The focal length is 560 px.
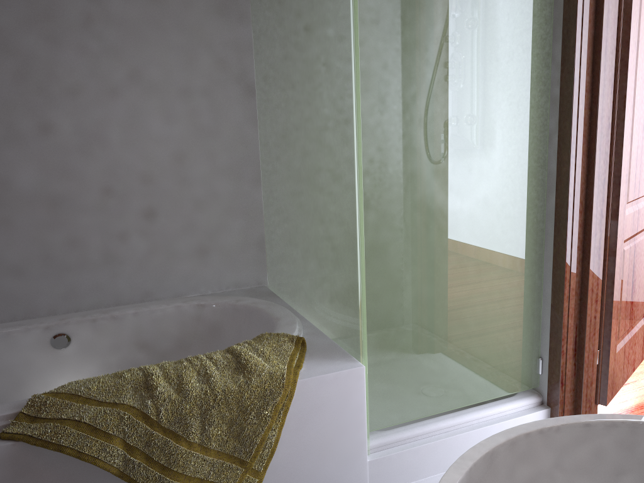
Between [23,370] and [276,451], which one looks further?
[23,370]

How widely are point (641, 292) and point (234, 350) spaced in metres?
1.68

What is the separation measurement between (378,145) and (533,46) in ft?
2.13

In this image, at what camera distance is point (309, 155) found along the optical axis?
1.97 metres

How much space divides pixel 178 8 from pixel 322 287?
131cm

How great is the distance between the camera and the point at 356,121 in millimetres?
1603

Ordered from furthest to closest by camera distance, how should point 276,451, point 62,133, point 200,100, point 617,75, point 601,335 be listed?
point 200,100 → point 62,133 → point 601,335 → point 617,75 → point 276,451

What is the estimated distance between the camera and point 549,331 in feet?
6.62

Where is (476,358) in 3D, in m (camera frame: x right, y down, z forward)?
(0.54, 0.41, 1.96)

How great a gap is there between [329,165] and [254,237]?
0.88 m

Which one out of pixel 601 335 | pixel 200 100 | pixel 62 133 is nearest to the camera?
pixel 601 335

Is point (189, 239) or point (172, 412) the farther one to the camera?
point (189, 239)

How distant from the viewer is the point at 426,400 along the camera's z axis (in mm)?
1902

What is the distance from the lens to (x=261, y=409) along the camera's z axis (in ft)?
5.13

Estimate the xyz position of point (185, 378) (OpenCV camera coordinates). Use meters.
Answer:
(-0.38, 0.38, 1.56)

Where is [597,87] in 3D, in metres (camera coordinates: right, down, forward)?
(0.89, -0.50, 1.80)

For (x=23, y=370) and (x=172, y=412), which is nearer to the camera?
(x=172, y=412)

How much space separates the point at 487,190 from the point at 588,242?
0.40 m

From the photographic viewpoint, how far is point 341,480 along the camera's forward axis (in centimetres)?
175

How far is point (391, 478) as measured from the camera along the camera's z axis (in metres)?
1.83

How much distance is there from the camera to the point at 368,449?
180 centimetres

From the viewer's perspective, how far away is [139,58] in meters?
2.29

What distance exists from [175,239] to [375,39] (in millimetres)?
1304
